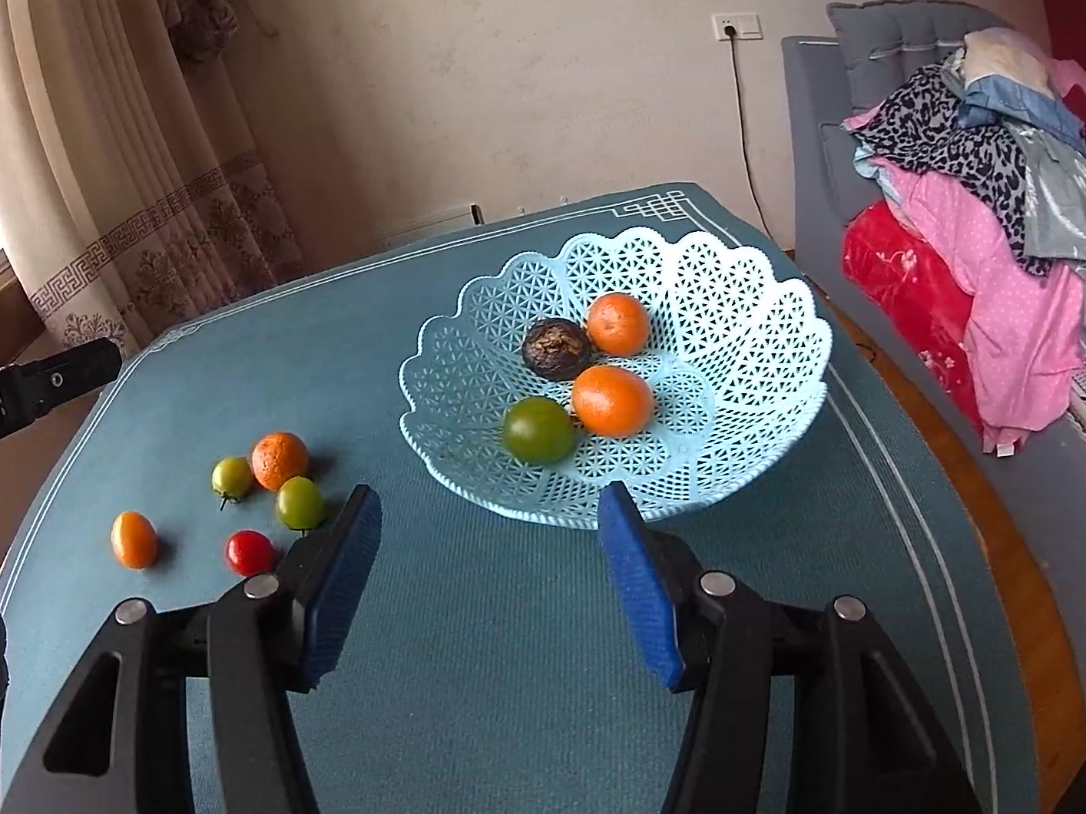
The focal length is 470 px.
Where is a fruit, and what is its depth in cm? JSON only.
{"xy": [610, 400], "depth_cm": 22.4}
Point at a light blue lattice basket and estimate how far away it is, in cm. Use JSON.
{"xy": [739, 348], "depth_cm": 24.3}
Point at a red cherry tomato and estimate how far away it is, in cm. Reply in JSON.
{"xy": [248, 553], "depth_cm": 22.3}
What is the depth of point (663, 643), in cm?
6.7
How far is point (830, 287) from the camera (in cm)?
128.8
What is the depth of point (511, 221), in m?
0.529
